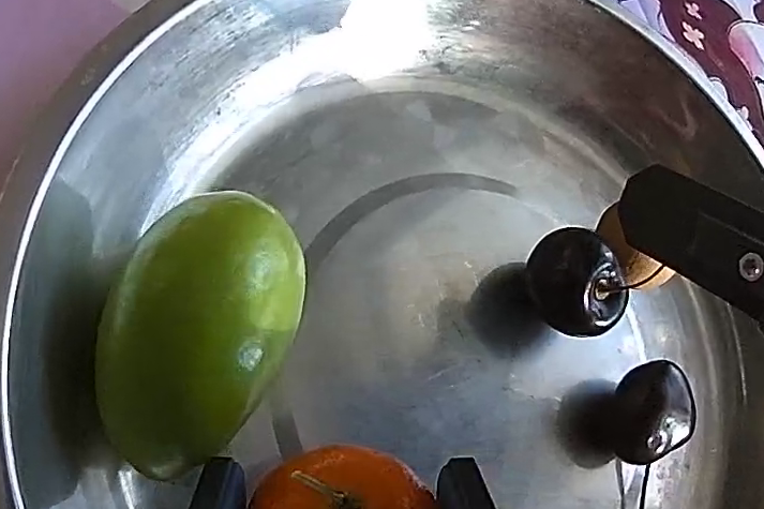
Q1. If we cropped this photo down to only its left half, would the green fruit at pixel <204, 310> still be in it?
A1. yes

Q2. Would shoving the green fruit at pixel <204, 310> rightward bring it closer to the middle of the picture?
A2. yes

